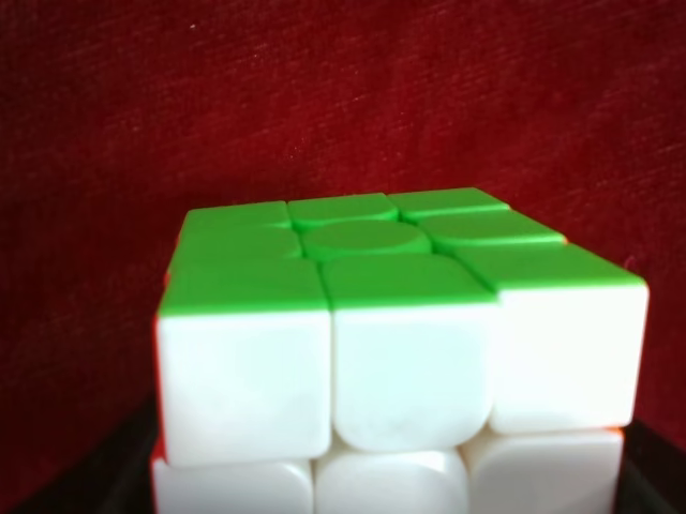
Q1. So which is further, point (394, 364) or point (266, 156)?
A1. point (266, 156)

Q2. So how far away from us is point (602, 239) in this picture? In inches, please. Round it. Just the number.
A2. 7

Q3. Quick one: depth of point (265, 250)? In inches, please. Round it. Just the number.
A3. 3

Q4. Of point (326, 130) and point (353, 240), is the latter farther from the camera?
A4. No.

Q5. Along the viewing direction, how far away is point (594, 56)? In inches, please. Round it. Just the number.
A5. 7

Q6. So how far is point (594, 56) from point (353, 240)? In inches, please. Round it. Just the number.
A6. 4

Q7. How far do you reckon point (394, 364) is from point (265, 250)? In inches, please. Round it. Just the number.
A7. 1

